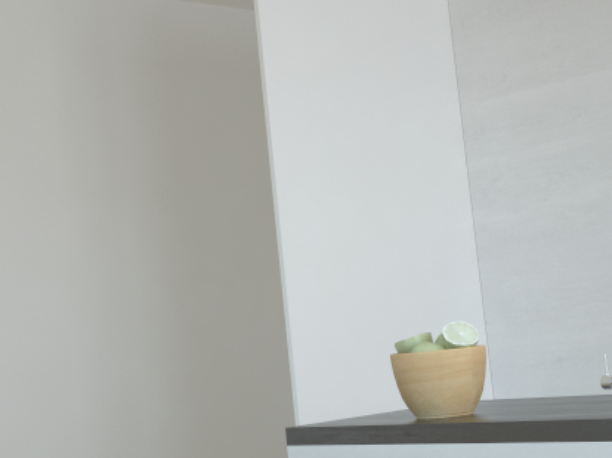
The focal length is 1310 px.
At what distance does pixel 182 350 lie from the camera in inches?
219

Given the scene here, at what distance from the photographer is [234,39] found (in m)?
5.99

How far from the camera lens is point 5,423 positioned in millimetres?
4942

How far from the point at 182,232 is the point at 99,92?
2.31ft

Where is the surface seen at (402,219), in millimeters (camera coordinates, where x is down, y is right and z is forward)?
(-34, 338, 4592)

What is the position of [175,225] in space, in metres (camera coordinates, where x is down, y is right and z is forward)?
(-0.02, -0.56, 5.62)

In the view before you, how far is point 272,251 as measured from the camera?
5.98m

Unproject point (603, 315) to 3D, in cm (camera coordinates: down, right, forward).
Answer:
(29, 100, 445)

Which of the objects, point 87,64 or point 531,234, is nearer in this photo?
point 531,234

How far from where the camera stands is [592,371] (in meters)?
4.48

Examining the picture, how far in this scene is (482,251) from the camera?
4823 mm

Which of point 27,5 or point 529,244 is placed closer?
point 529,244

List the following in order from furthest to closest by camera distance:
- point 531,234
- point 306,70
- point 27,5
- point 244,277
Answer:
1. point 244,277
2. point 27,5
3. point 531,234
4. point 306,70

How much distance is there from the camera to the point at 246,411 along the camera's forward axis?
575 cm

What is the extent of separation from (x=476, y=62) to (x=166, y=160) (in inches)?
59.2

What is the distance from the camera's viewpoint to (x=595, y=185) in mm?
4466

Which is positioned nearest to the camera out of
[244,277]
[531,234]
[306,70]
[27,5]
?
[306,70]

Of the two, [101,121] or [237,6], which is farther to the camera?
[237,6]

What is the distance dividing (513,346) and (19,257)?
1919 mm

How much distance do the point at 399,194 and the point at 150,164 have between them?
4.59 ft

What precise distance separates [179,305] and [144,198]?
0.48 meters

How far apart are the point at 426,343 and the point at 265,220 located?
323 centimetres

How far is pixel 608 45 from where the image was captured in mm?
4417
